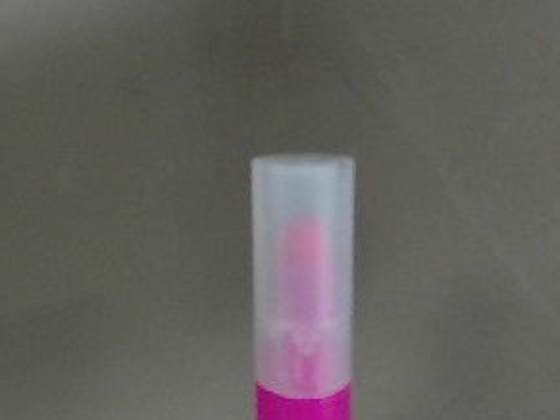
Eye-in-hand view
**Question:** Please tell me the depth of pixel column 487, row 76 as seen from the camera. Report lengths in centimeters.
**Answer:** Its depth is about 20.5 cm.

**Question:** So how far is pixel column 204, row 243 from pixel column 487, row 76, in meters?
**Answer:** About 0.075 m.

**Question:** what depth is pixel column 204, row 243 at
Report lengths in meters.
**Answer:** It's 0.213 m away.

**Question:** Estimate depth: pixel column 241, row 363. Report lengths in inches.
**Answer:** It's about 8.7 in away.

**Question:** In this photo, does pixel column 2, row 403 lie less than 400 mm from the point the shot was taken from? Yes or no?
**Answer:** yes

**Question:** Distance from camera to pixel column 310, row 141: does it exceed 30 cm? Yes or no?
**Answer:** no

